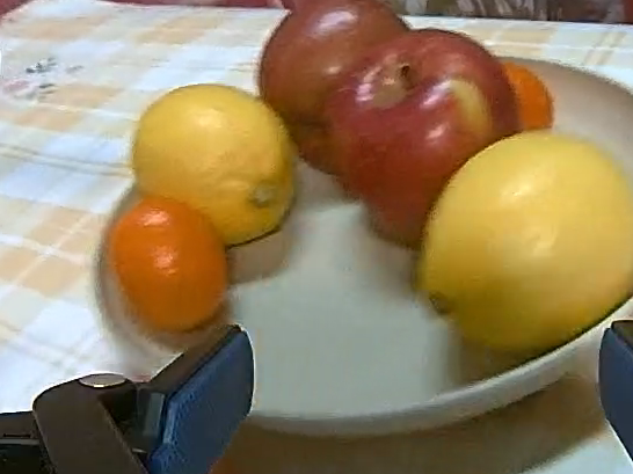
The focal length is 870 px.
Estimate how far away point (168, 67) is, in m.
0.470
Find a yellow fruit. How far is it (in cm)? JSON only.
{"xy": [211, 148], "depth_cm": 27.3}
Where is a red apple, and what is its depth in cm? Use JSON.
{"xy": [430, 96], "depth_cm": 25.6}
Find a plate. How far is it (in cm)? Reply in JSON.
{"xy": [353, 352], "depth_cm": 24.4}
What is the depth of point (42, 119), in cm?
43.9
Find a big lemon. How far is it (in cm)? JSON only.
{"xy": [533, 243], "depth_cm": 20.7}
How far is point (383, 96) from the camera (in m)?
0.266
